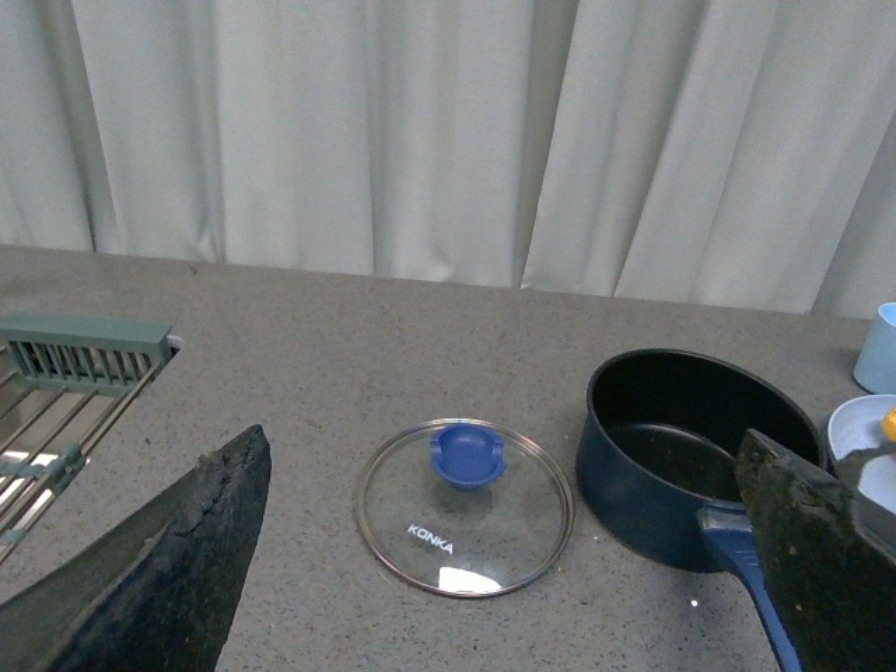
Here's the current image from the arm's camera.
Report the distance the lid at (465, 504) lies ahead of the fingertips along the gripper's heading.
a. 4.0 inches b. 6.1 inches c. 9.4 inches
c
